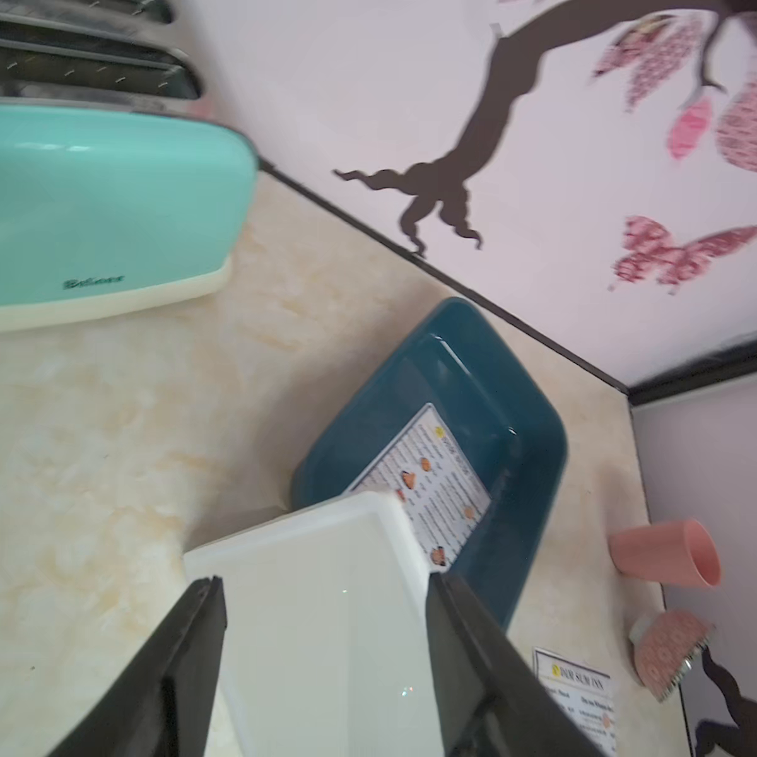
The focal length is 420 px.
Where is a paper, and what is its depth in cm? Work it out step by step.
Pixel: (420, 469)
Edges: (386, 446), (476, 525)
Span in the image = sqrt((476 - 386)^2 + (525 - 446)^2) = 120 px
True span: about 14.8 cm
Distance = focal length * true span / span in the image = 420 * 14.8 / 120 = 51.8 cm
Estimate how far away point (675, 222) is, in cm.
57.3
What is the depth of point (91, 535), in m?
0.33
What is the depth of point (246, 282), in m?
0.48
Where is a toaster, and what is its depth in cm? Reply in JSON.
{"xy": [24, 175], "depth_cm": 22.8}
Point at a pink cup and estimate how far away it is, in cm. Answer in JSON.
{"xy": [668, 553], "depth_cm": 56.5}
